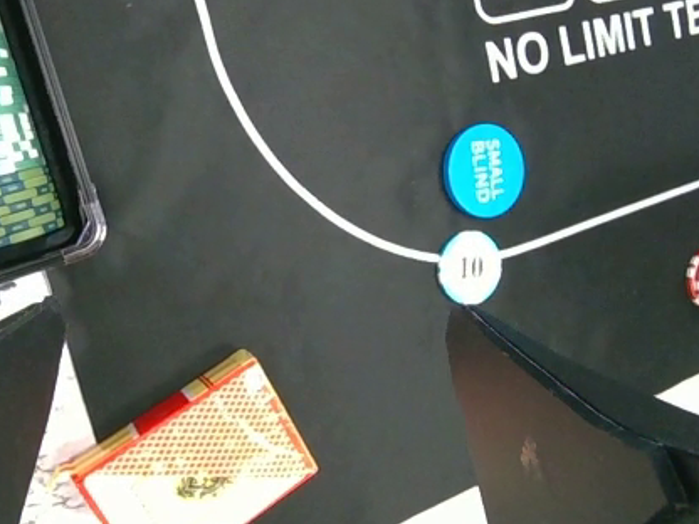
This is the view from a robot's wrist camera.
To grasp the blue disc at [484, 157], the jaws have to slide right.
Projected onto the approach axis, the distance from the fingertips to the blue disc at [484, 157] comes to 7.0 inches.
